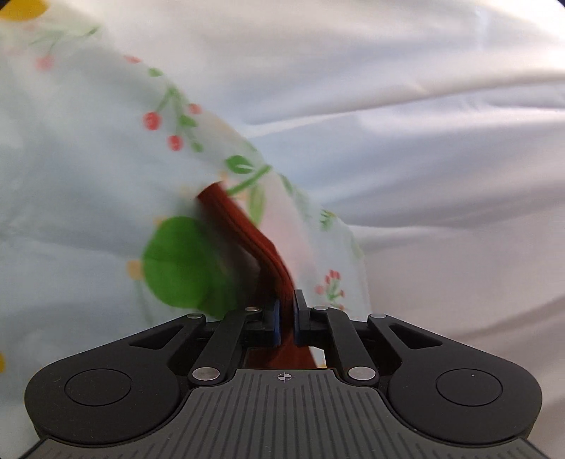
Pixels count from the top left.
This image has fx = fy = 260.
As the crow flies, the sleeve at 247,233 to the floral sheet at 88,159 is 101 millimetres.
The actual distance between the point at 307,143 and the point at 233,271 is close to 280 millimetres.
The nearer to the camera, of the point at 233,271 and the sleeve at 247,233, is the sleeve at 247,233.
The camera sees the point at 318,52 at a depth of 267 millimetres.
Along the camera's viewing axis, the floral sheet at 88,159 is 106 millimetres out.
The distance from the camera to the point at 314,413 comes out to 46 millimetres.
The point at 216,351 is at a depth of 69 millimetres.
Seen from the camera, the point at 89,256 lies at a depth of 99 millimetres.
